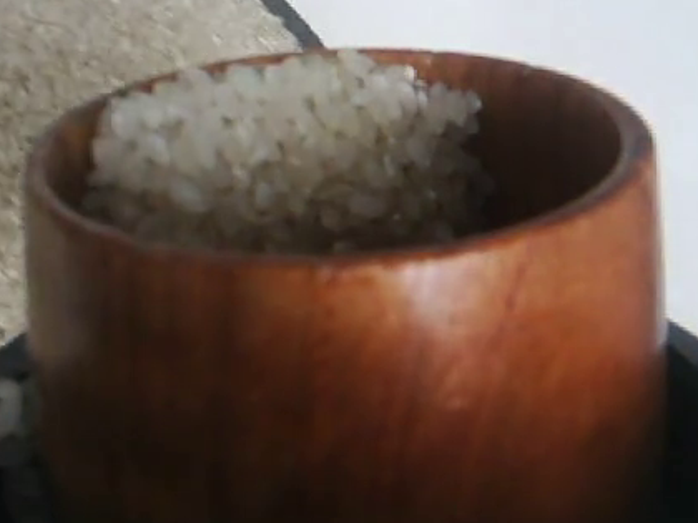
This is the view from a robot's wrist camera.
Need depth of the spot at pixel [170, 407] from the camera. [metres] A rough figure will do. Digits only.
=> 0.07
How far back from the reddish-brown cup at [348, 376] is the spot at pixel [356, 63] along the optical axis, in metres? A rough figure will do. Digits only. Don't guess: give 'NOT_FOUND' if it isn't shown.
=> 0.05
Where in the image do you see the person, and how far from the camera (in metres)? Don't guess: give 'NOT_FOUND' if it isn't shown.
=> NOT_FOUND
